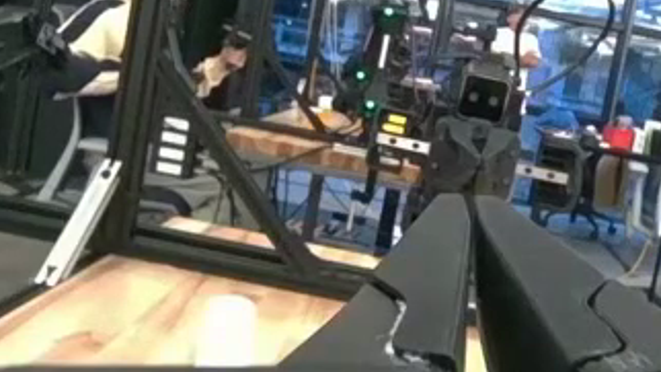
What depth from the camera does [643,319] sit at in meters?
0.065

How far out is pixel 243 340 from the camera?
538 mm

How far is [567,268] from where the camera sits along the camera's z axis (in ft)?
0.252

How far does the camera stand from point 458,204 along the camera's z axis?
0.334 feet

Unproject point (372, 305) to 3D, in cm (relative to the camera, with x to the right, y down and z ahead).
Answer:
(0.5, 1.2, 7.0)

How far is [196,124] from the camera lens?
776 millimetres

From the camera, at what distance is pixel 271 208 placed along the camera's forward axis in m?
0.789

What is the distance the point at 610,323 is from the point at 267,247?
800mm

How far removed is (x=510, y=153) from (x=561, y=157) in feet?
0.232

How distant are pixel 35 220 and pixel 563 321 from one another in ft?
2.767

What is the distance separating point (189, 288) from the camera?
744mm

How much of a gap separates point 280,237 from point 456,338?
0.730 m

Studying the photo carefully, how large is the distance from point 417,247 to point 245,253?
0.756 meters

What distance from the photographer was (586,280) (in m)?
0.074

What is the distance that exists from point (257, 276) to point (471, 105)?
33.3 centimetres

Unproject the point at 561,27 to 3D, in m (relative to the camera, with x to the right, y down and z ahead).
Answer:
(1.545, -1.053, 4.248)

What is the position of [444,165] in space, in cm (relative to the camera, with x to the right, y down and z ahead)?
(9.6, -1.7, 55.5)

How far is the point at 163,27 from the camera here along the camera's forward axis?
2.497 ft
